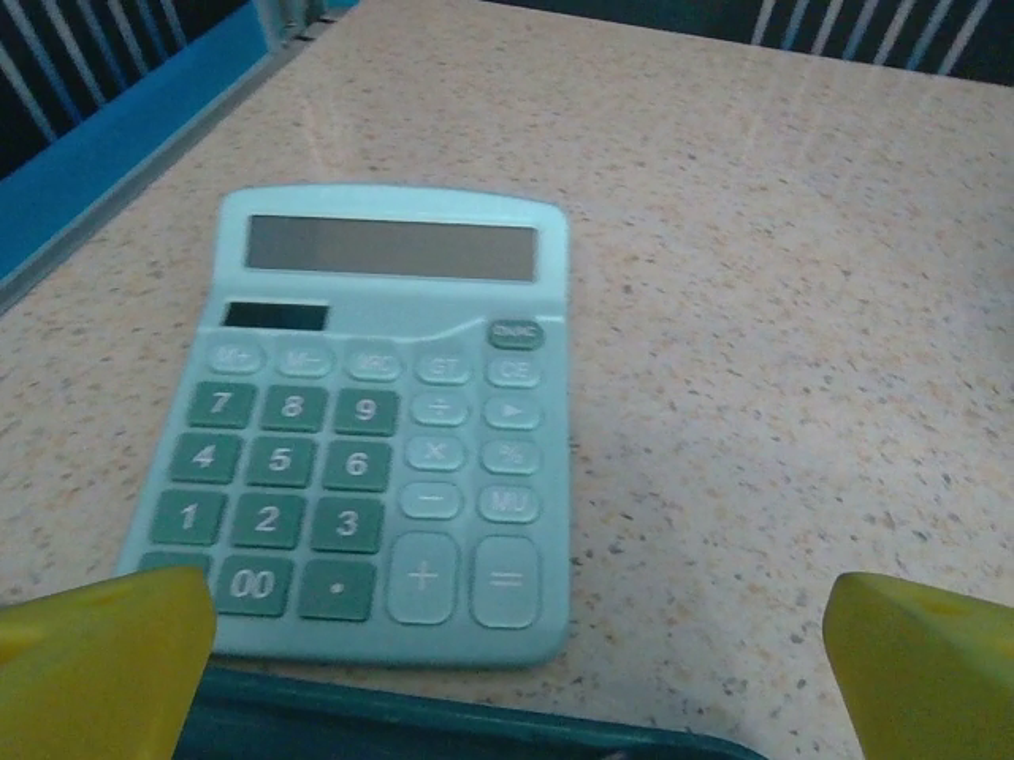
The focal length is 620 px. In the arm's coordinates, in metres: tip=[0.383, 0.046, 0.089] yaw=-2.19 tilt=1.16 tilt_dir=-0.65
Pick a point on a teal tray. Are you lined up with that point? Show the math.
Teal tray: at (251, 716)
Spot straight below the gripper: (499, 704)
Gap right in the image ≈ -0.059 m
Gap up in the image ≈ -0.003 m
Image right, in the arm's axes = (cos(yaw), sin(yaw)) = (cos(-2.19), sin(-2.19)) = (-0.580, -0.814)
Image up, in the arm's axes = (-sin(yaw), cos(yaw)) = (0.814, -0.580)
Move = gap right × image right + gap up × image up = -0.059 × (-0.580, -0.814) + (-0.003) × (0.814, -0.580) = (0.032, 0.050) m
New position = tip + move = (0.383, 0.046) + (0.032, 0.050) = (0.415, 0.096) m
Distance to move = √(0.032² + 0.050²) = 0.059 m
Lined up (within 0.02 m)? 0.059 ≥ 0.02, so no
